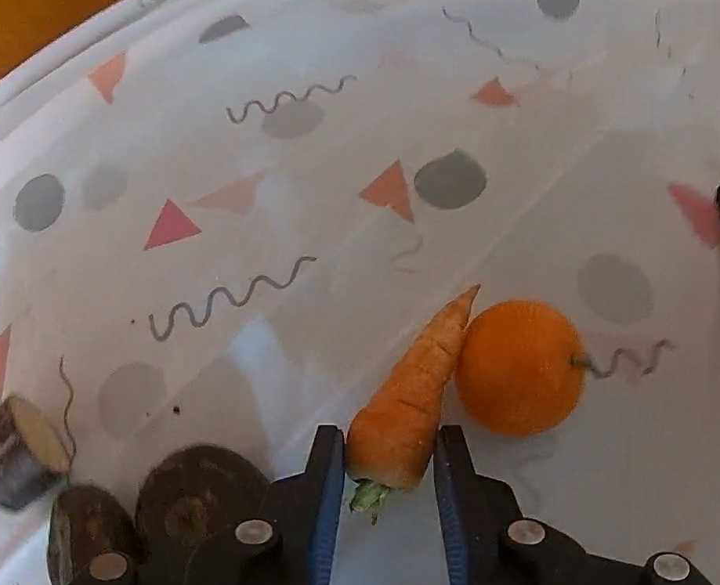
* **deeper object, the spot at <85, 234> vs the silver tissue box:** Not visible.
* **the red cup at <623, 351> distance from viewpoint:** No red cup in this image.
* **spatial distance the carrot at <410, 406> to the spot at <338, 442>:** 0.8 inches.
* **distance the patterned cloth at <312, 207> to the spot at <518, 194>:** 3.3 inches.
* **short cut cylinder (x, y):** <15, 461>
